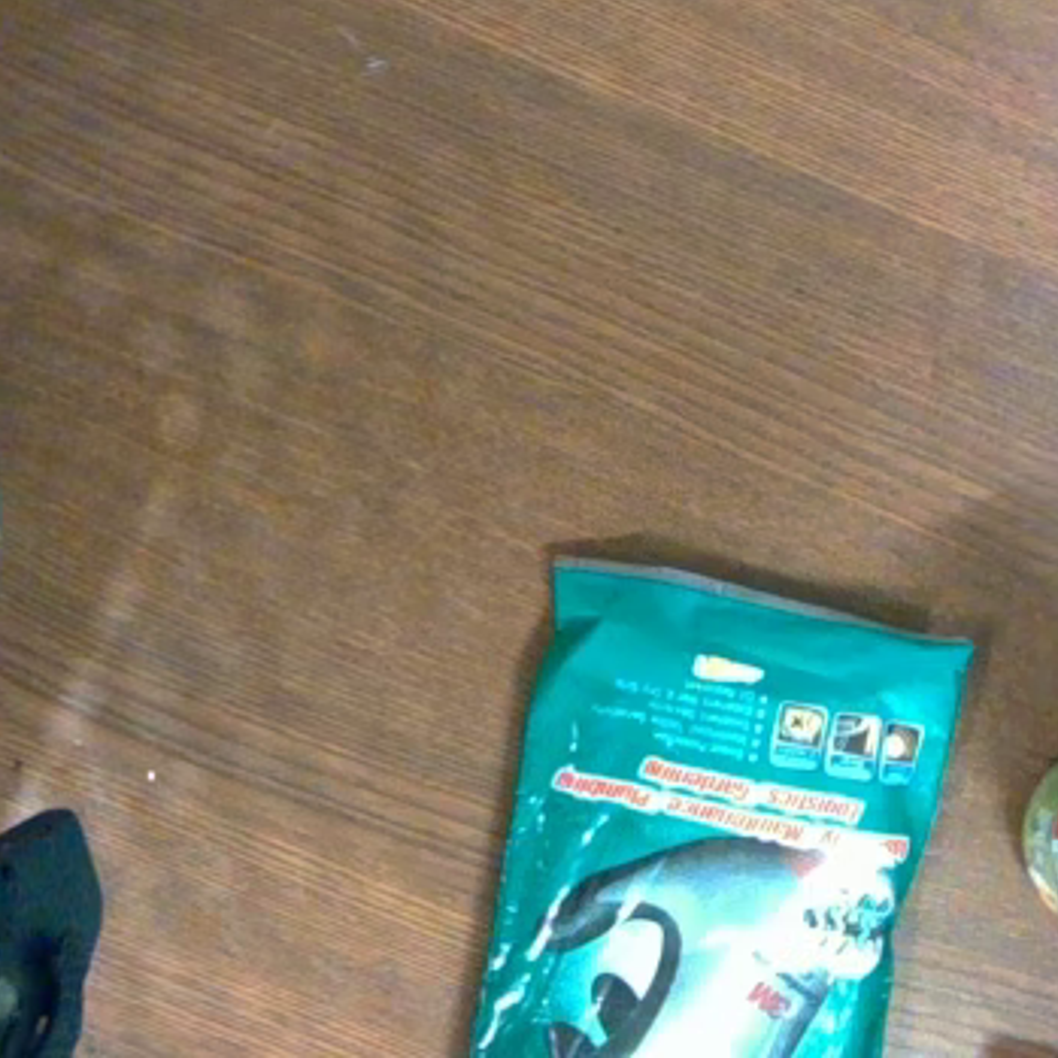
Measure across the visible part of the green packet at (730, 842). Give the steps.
Actual size ≈ 12.7 cm
Edges: (518, 803), (911, 877)
Apparent size = √((911 - 518)² + (877 - 803)²) = 400 px
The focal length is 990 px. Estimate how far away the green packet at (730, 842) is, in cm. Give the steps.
Depth = focal length · actual size / apparent size = 990 · 12.7 / 400 = 31.4 cm
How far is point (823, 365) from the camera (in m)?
0.348
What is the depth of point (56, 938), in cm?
8.8
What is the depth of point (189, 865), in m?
0.323
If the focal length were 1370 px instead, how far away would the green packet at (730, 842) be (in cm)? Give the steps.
Depth = focal length · actual size / apparent size = 1370 · 12.7 / 400 = 43.5 cm
